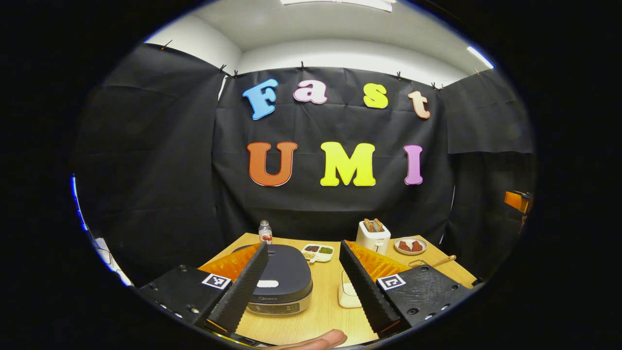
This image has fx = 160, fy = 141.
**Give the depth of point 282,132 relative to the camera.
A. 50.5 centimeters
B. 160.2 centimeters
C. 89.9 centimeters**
C.

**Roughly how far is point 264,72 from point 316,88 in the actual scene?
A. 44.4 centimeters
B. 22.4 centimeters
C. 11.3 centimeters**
A.

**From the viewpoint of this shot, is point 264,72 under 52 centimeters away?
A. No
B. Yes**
A.

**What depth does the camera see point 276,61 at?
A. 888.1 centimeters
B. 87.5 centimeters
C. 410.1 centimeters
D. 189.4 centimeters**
B.

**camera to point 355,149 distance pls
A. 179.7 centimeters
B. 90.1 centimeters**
B.

